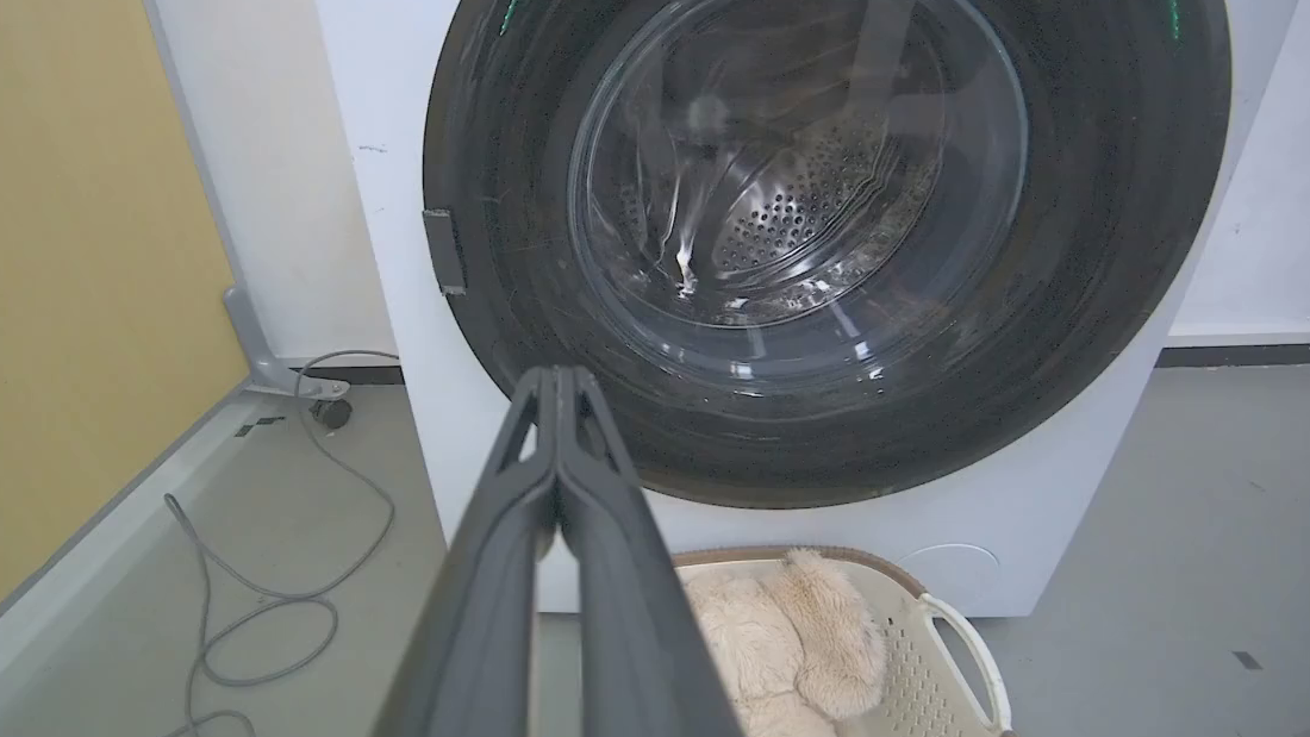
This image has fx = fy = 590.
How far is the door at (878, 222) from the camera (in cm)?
36.9
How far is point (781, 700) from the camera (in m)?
0.461
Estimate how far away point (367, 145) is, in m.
0.408
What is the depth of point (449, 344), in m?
0.483
